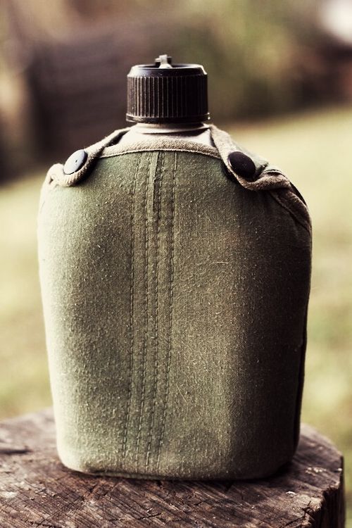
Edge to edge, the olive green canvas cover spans 14 centimetres.
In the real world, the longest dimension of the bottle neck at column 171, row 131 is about 5 centimetres.
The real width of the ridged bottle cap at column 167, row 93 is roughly 4 centimetres.
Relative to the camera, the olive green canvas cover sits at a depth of 64 centimetres.
